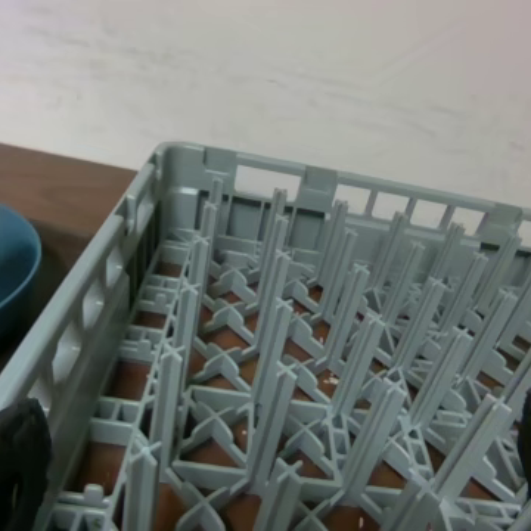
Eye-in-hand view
Measured at the fingertips, my distance to the grey rack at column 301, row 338 is 28 cm.
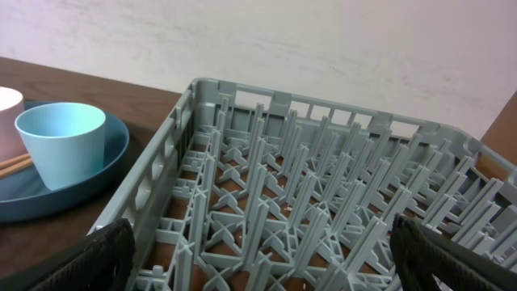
Measured at the fingertips, my distance to the light blue cup is 30 cm.
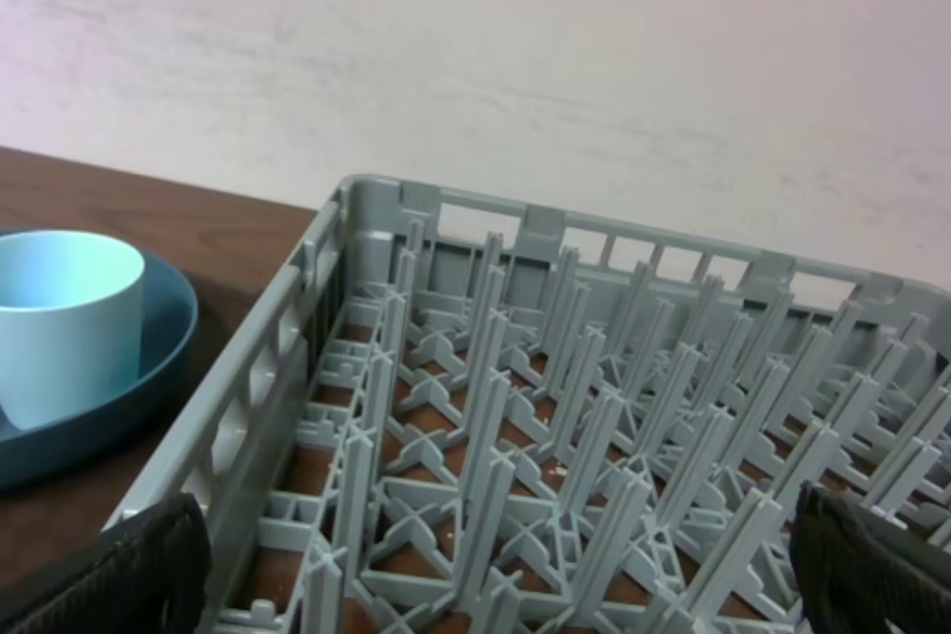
Measured at the fingertips, my distance to the light blue cup is 31 cm.
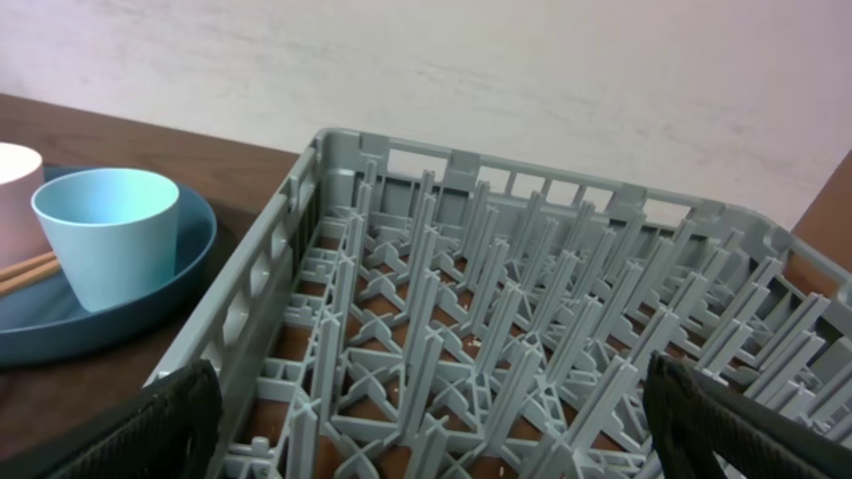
Measured at the fingertips, my distance to the light blue cup is 30 cm.
